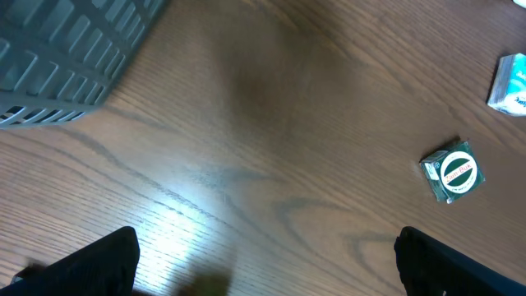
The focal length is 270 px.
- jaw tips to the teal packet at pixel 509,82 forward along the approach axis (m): 0.293
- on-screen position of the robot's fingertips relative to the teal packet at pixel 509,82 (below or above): below
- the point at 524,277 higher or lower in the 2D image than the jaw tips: lower
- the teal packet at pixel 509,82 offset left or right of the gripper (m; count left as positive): -0.332
